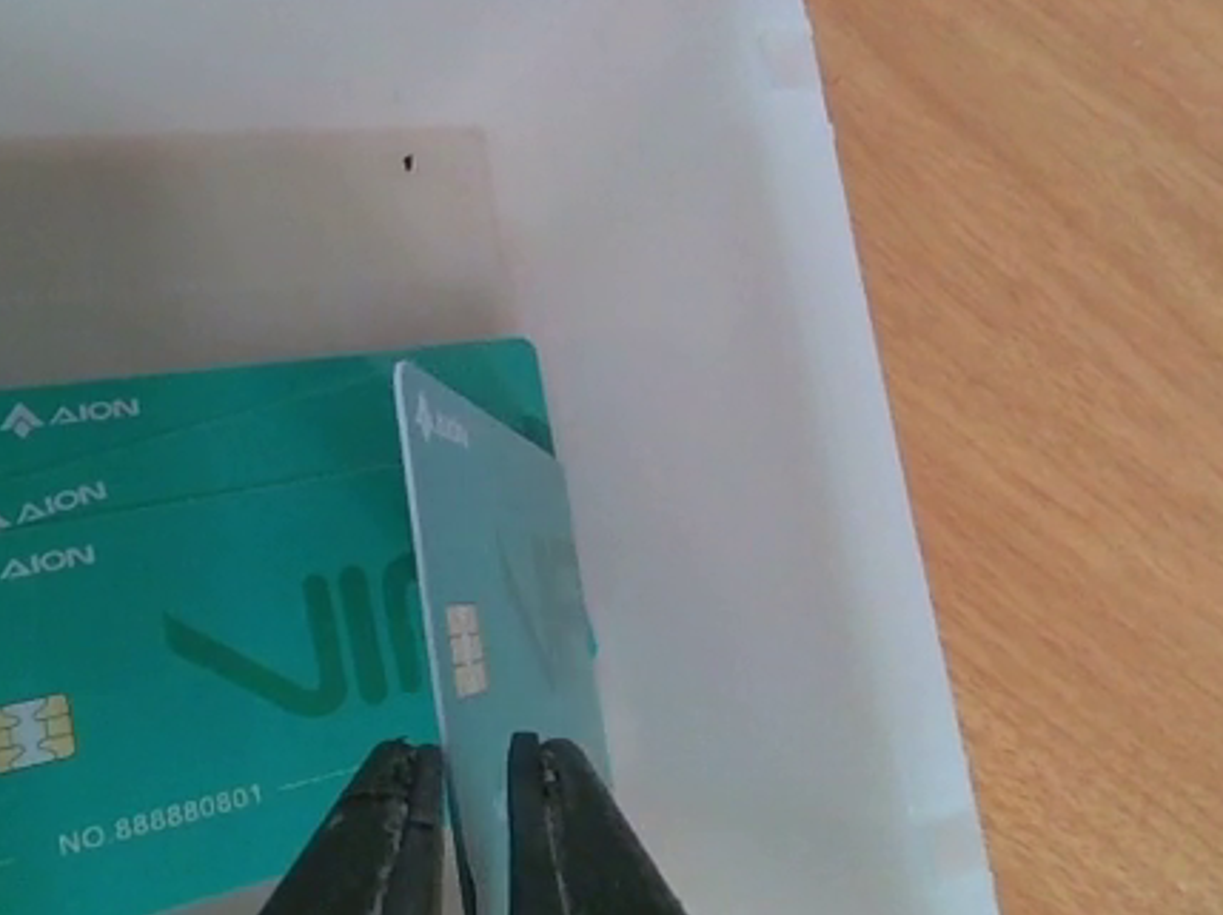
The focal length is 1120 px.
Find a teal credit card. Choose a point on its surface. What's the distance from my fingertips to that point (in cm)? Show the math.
Where the fingertips would meet: pixel (477, 806), depth ≈ 9.5 cm
Teal credit card: pixel (172, 676), depth ≈ 15.4 cm
Ahead = object depth - fingertip depth = 15.4 - 9.5 = 5.9 cm
Right of the fingertips ≈ -4.2 cm
Down from the fingertips ≈ 0.3 cm
Straight-line distance = √(ahead² + right² + down²) = √(5.9² + (-4.2)² + 0.3²) = 7.2 cm
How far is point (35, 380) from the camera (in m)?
0.169
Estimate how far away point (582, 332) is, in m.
0.172
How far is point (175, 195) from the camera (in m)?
0.181
